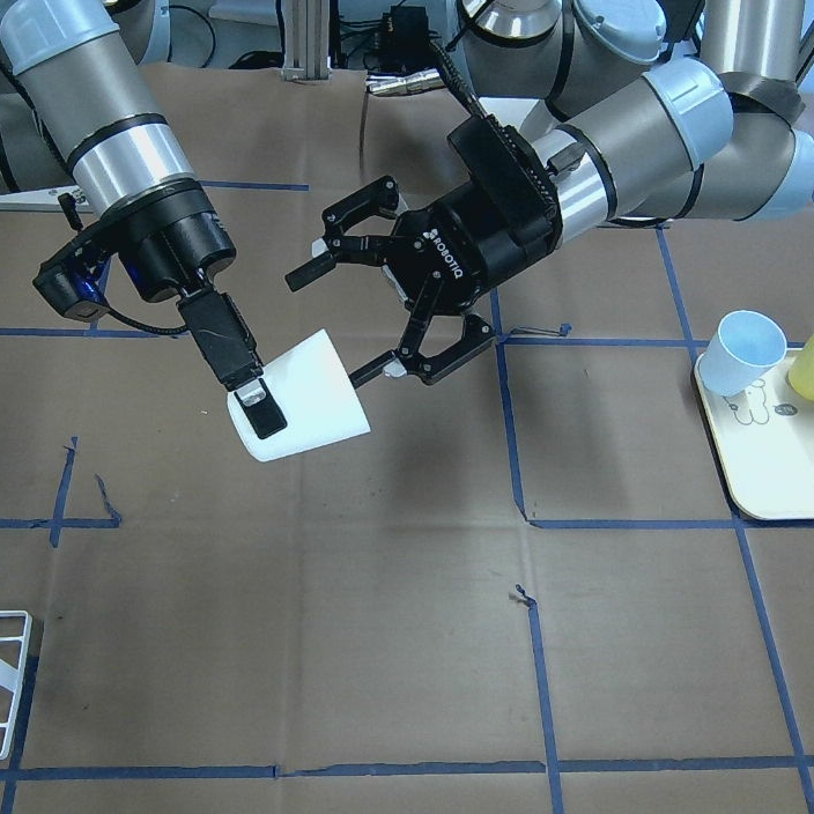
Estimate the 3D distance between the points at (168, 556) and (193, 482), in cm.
8.4
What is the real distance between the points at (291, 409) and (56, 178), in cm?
28.6
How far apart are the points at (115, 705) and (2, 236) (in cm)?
61.0
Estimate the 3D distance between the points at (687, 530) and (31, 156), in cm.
73.4
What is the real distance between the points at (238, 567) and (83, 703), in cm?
18.9
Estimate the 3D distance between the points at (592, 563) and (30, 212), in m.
0.814
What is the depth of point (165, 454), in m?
0.891
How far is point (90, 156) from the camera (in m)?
0.537
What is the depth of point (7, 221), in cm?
103.9
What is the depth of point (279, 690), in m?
0.769
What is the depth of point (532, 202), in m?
0.485
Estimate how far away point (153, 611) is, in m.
0.800
